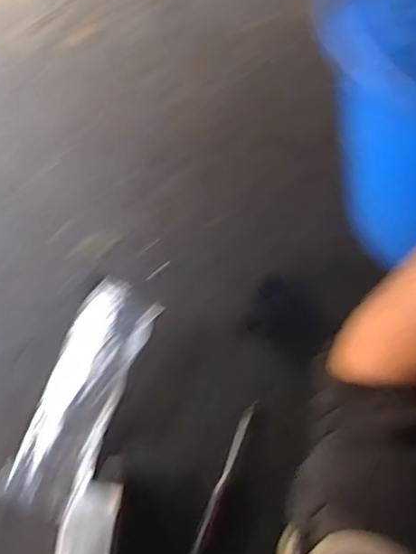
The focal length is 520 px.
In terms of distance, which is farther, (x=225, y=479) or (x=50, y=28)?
(x=50, y=28)

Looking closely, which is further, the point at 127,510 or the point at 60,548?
the point at 127,510

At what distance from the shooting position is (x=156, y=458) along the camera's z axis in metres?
0.750

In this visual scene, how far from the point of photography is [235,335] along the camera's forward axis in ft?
2.637

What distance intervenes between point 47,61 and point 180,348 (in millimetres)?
585

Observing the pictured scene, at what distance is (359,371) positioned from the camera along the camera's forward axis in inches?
12.92

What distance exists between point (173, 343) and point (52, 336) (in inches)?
7.80

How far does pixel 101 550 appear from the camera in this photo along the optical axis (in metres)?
0.667

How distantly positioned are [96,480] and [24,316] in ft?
0.925

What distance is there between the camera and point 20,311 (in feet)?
2.751

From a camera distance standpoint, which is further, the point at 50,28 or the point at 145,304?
the point at 50,28

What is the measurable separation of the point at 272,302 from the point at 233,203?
0.159 m

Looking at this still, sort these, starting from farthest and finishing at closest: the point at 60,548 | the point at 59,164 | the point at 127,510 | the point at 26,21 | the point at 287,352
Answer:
the point at 26,21, the point at 59,164, the point at 287,352, the point at 127,510, the point at 60,548

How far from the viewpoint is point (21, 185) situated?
2.914ft

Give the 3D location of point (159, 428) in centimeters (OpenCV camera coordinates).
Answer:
(-7.0, 21.7, 76.4)

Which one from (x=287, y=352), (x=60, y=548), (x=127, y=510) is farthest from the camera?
(x=287, y=352)

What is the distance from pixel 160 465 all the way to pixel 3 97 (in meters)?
0.704

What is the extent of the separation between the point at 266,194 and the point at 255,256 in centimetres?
9.4

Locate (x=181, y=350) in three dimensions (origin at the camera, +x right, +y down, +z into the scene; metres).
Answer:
(-0.040, 0.110, 0.798)

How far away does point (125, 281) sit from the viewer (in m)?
0.795

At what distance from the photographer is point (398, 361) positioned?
315mm

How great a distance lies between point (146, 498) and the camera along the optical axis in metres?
0.728

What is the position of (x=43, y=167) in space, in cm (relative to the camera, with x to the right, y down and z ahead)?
(-28.6, -19.1, 89.2)
